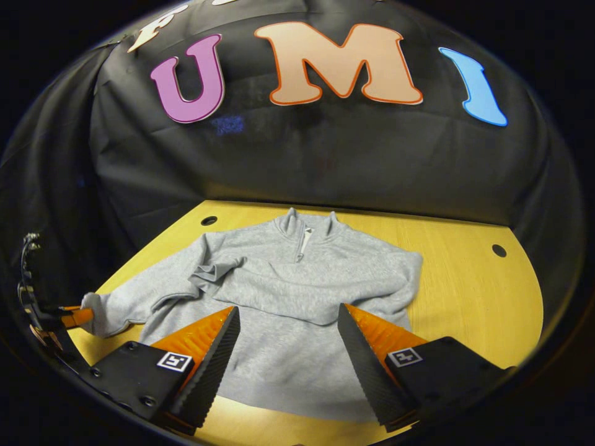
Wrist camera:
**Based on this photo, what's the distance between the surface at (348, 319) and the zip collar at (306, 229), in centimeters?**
36.1

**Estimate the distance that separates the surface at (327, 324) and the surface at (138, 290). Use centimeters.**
39.1

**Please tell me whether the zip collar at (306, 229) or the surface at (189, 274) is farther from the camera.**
zip collar at (306, 229)

